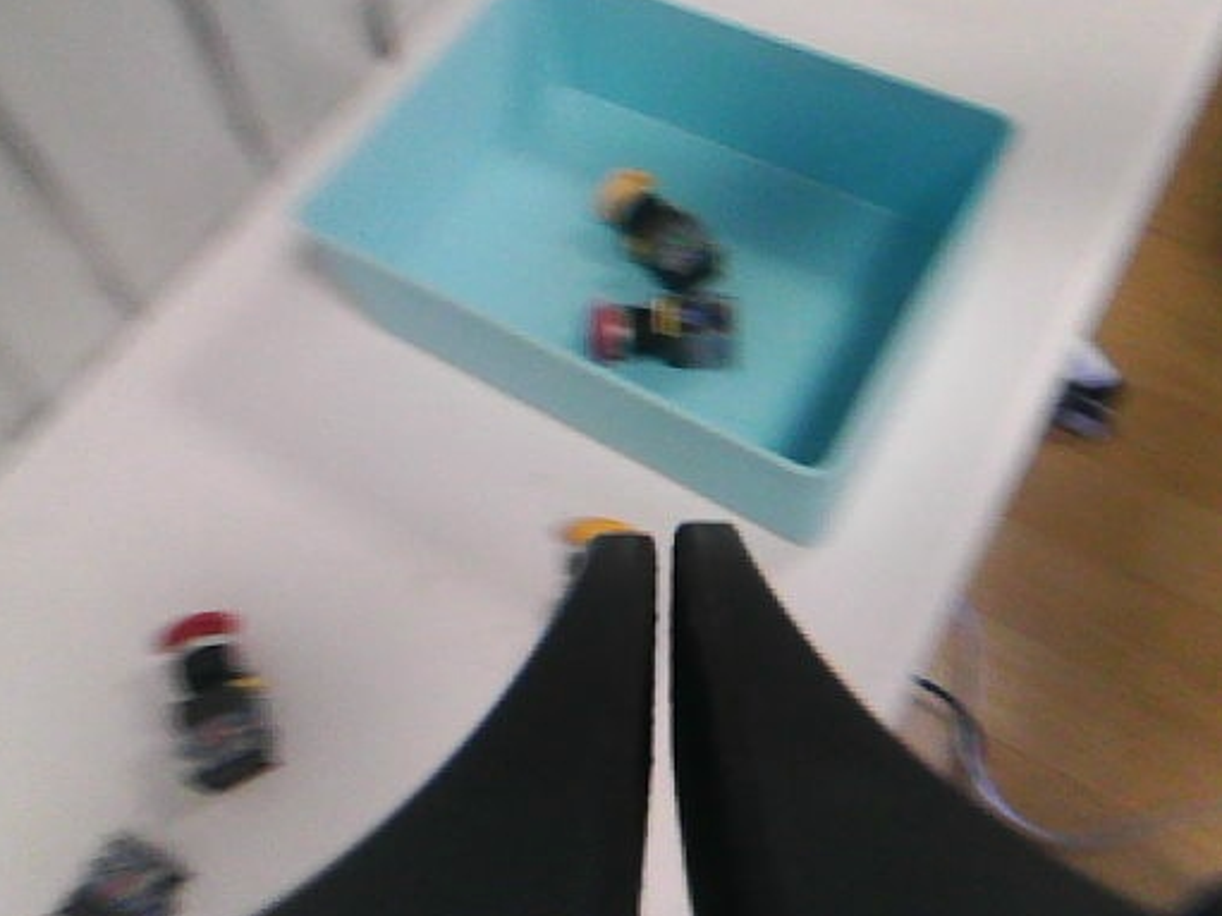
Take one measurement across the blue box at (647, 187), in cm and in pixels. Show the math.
True span ≈ 24.3 cm
Opposite edges: (542, 408), (726, 22)
Span in pixels = √((726 − 542)² + (408 − 22)²) = 428 px
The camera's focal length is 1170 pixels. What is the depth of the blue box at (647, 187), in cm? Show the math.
Distance = focal length × true span / span in pixels = 1170 × 24.3 / 428 = 66.4 cm
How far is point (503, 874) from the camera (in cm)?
6.2
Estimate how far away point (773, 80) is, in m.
0.680
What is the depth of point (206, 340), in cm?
69.4
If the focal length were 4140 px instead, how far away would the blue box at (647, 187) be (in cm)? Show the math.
Distance = focal length × true span / span in pixels = 4140 × 24.3 / 428 = 235.1 cm
